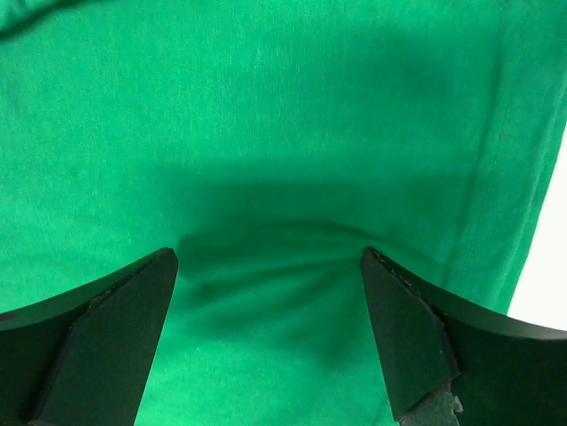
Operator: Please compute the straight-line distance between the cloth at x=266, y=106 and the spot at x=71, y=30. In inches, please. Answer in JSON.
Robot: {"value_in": 3.1}
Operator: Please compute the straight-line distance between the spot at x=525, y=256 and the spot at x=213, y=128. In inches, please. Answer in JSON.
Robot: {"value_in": 5.3}
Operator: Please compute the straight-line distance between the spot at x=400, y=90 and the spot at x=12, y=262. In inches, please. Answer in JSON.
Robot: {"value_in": 7.6}
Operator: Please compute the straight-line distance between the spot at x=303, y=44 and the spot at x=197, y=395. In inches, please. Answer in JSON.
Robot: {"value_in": 7.3}
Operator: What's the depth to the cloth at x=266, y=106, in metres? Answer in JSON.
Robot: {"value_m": 0.128}
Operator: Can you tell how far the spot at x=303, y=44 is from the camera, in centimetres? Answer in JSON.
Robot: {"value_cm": 11.8}
